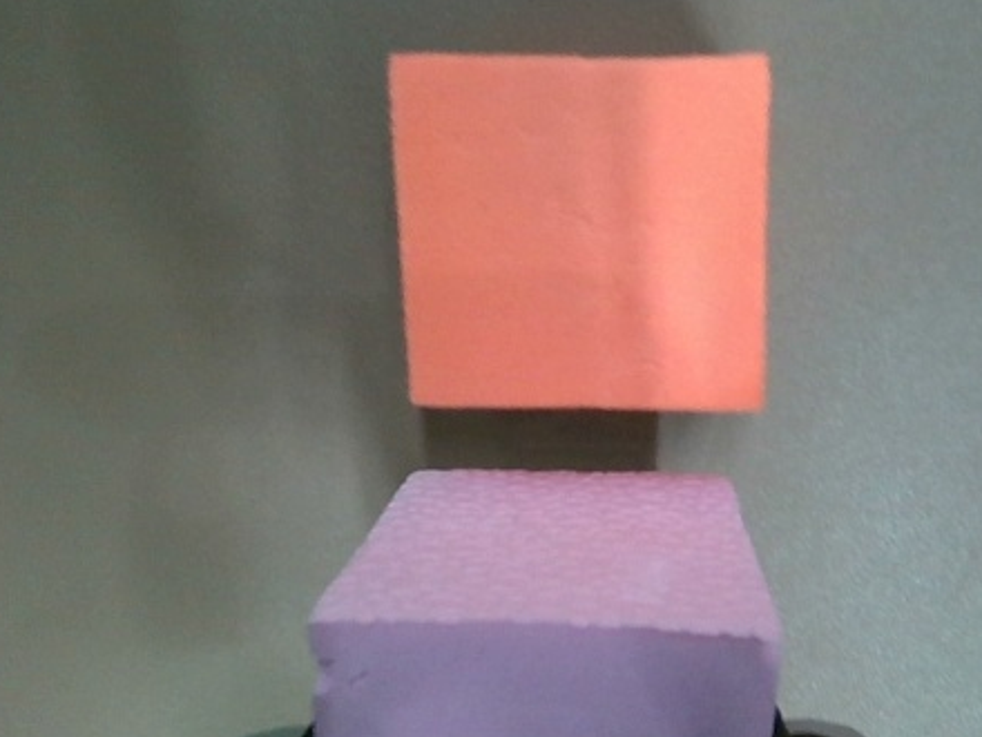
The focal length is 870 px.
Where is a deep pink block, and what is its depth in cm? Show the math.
Location: (550, 646)
Edge pixels: (320, 678), (775, 678)
Size in the image = 775 - 320 = 455 px
True size: about 5.7 cm
Distance from the camera = focal length * true size / size in the image = 870 * 5.7 / 455 = 10.9 cm
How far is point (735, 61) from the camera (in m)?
0.135
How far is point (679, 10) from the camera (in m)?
0.191
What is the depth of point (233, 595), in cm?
22.5
